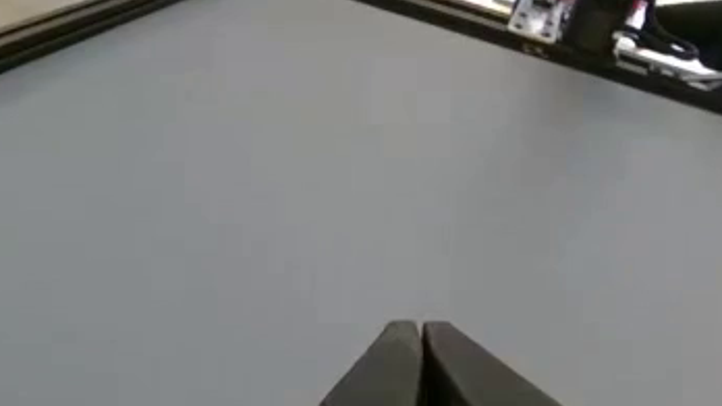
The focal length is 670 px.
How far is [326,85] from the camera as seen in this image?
0.541m

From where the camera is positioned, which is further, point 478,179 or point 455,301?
point 478,179

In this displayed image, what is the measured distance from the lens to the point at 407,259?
363 millimetres

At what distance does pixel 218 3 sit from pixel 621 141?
39.3cm

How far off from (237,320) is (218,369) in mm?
31

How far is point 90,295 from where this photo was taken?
287mm

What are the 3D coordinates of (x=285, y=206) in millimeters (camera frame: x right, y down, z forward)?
(-43, 2, 383)

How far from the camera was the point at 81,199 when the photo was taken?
0.344 metres

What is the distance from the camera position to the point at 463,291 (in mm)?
349

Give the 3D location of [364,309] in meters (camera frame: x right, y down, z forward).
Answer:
(0.001, 0.051, 0.320)

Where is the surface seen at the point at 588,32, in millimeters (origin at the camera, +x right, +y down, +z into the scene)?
(230, -173, 690)

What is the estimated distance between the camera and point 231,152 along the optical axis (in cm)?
42.1

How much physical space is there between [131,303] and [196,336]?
3.4 cm

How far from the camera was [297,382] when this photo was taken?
0.270 m

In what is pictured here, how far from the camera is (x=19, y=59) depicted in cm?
45.5

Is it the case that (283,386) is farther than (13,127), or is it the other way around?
(13,127)

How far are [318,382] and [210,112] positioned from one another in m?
0.245

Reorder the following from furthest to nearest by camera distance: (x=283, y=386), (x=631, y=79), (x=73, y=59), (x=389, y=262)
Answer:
(x=631, y=79), (x=73, y=59), (x=389, y=262), (x=283, y=386)

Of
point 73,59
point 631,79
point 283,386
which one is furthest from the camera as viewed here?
point 631,79

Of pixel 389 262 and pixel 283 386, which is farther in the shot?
pixel 389 262

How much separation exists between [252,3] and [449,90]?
0.225 m

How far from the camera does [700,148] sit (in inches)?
24.02

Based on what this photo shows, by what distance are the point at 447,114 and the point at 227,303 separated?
0.299 m
